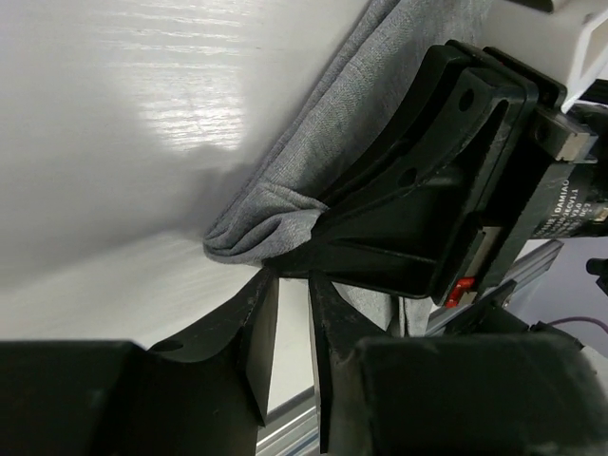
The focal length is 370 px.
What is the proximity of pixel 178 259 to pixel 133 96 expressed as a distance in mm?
71

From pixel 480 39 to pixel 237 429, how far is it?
17.8 centimetres

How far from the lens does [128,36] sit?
0.364 ft

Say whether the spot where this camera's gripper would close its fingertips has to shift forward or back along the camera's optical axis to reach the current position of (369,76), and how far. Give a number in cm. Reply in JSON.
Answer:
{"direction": "forward", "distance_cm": 2.0}

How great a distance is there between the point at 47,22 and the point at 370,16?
0.122 m

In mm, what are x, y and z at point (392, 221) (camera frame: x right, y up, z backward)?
(37, 5, -161)

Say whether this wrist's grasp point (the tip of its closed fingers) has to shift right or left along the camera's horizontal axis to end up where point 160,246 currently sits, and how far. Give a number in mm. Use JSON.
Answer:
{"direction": "left", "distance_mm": 55}

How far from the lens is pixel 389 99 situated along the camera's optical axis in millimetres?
182

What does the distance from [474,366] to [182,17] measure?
12.9 centimetres

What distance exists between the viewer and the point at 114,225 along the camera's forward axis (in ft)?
0.452

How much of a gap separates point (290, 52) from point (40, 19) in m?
0.083

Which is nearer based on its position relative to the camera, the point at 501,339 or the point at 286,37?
the point at 501,339

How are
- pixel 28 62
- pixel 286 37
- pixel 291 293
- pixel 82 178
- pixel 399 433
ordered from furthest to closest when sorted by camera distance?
pixel 291 293 > pixel 286 37 > pixel 82 178 > pixel 28 62 > pixel 399 433

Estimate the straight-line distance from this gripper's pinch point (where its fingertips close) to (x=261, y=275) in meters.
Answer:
0.021

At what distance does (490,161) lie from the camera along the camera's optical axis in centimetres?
13.4

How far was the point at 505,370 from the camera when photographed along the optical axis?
33 mm

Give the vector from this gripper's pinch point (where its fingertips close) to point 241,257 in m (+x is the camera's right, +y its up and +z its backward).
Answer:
(-0.022, 0.006, -0.010)

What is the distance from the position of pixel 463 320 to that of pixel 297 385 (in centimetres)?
32.7

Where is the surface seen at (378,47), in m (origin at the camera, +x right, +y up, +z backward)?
(0.032, 0.083, -0.165)

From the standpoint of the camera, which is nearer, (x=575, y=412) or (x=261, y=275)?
(x=575, y=412)

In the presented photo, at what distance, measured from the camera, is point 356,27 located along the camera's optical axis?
0.162 m

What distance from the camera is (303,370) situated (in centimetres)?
29.4

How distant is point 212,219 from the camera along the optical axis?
0.165 metres

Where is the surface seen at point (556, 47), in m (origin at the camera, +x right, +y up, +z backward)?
(0.085, 0.063, -0.125)

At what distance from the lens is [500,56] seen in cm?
14.5

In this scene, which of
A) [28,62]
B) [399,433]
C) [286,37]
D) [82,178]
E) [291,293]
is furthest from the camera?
[291,293]

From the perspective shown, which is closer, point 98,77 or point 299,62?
point 98,77
